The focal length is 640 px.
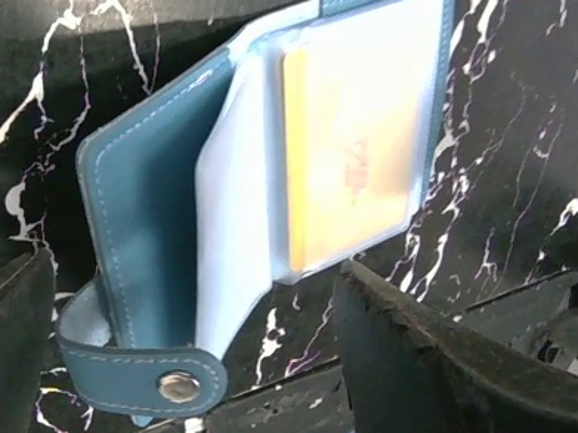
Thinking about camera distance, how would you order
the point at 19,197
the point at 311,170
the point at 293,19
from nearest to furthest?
the point at 19,197 < the point at 293,19 < the point at 311,170

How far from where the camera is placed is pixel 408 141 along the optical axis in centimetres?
23.7

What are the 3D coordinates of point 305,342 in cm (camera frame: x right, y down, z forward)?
(0.6, 5.5, 29.0)

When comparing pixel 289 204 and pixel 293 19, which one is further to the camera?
pixel 289 204

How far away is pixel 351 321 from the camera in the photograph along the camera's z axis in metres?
0.129

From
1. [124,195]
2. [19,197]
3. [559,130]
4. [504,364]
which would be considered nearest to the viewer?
[504,364]

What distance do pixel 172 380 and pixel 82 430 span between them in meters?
0.107

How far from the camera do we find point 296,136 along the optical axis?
0.202m

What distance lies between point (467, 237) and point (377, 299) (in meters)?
0.225

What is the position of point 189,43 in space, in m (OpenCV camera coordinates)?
(-0.028, -0.049, 0.176)

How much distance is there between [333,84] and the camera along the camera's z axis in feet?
0.654

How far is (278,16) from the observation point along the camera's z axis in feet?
0.616

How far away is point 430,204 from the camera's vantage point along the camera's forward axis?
0.294m

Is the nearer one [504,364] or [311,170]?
[504,364]

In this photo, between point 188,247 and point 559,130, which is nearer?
point 188,247

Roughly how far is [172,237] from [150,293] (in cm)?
1.5

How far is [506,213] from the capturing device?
0.342 m

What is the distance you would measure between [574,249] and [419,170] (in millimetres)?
59

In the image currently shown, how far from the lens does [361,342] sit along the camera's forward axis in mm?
122

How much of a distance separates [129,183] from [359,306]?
59mm

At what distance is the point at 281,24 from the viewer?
0.190m

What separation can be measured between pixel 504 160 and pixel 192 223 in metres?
0.195

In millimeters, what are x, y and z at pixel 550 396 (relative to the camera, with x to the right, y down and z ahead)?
(28, 19, 74)
